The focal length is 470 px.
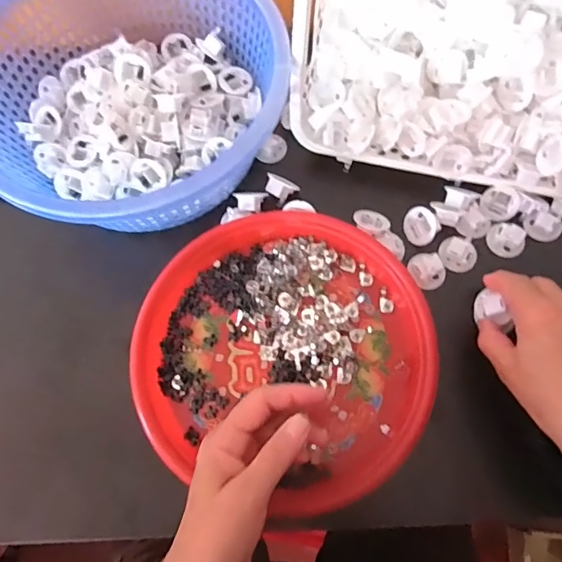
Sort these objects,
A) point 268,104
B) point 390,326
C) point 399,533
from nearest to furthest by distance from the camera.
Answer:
point 268,104 → point 390,326 → point 399,533

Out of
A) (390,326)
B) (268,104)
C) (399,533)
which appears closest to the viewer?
(268,104)

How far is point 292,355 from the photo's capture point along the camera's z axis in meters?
0.397

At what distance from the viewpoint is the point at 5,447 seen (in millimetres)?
394

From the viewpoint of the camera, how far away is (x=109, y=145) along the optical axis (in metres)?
0.434

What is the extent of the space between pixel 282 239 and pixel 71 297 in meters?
0.199

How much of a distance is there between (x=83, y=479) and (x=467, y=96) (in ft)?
1.478

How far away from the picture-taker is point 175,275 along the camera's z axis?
40.8 cm

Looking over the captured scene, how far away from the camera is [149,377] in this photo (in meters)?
0.384

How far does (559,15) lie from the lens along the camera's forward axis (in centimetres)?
37.7

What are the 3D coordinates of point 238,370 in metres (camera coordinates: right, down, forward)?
(-0.036, 0.075, 0.397)

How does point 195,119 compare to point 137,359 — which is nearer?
point 137,359

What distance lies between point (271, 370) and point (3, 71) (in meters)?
0.367

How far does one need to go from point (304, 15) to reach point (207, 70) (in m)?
0.130

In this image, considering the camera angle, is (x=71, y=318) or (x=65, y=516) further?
(x=71, y=318)

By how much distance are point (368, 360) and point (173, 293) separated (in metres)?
0.176

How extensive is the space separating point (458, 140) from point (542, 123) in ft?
0.220

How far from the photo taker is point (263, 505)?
0.915 ft

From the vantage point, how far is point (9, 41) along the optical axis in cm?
43.6

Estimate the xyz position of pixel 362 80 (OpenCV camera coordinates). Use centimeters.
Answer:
(7.2, -17.8, 41.9)

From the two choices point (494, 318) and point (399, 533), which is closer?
point (494, 318)

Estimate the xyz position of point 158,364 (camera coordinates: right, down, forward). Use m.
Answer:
(-0.103, 0.070, 0.395)

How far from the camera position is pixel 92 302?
42.9 cm
